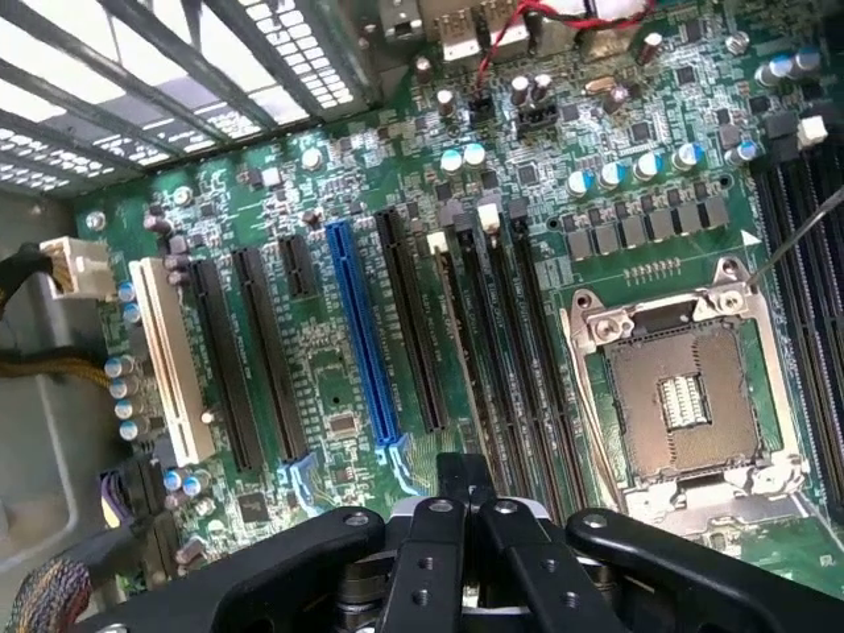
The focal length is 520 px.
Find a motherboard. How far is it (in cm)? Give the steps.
Location: (503, 271)
Opposite edges: (101, 303), (780, 297)
Apparent span = √((780 − 101)² + (303 − 297)²) = 679 px
Real span ≈ 28.0 cm
Depth = focal length × real span / apparent span = 520 × 28.0 / 679 = 21.4 cm
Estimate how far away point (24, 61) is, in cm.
13.3
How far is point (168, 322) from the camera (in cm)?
21.1
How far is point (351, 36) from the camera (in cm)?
17.0
